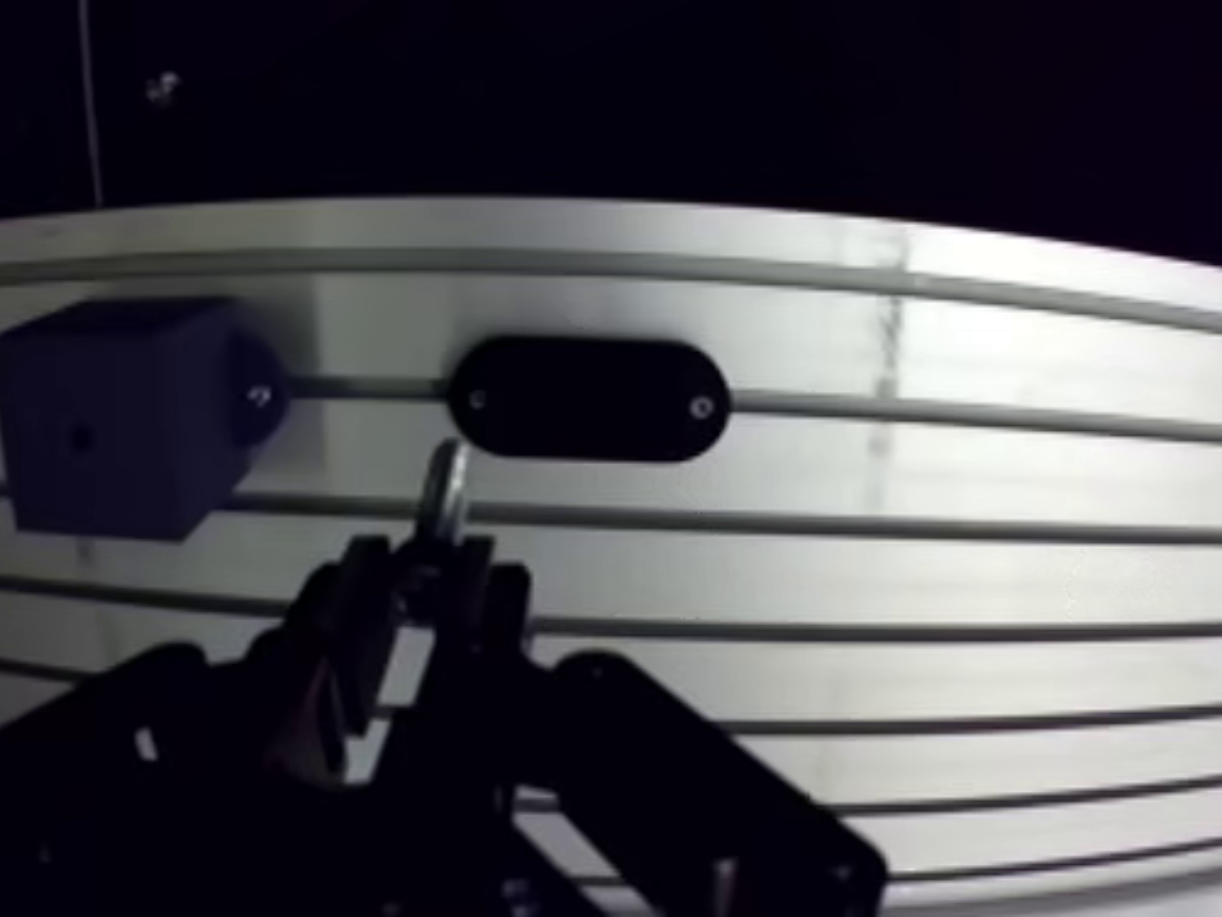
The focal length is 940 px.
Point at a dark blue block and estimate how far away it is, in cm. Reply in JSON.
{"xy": [137, 388], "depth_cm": 28.3}
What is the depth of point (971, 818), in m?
0.426
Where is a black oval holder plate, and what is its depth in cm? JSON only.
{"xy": [593, 398], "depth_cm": 34.3}
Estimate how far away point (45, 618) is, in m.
0.398
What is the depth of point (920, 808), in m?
0.428
